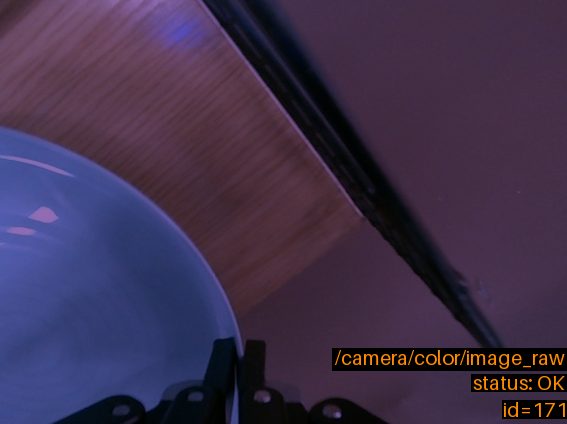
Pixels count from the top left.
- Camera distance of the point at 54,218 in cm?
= 16
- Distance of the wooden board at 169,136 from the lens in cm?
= 16
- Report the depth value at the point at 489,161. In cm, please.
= 37
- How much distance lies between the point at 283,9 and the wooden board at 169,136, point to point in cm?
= 18
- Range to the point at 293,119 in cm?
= 16
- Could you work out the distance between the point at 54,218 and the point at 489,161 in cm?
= 35
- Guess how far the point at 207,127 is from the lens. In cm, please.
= 16
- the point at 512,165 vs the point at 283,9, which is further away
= point at 512,165
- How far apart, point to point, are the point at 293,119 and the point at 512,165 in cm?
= 30
